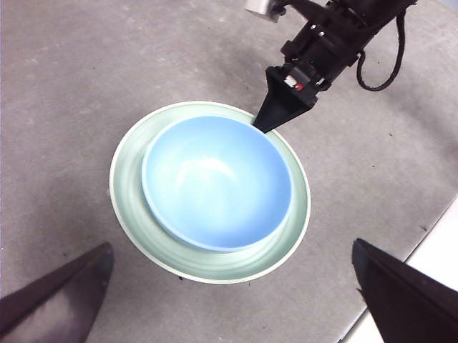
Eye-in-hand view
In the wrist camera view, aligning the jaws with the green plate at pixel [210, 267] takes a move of 2 cm to the left and 11 cm down.
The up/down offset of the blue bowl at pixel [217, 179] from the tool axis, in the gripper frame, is 6 cm down.
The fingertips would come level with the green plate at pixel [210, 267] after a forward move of 14 cm.
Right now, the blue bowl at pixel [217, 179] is 24 cm from the gripper tips.
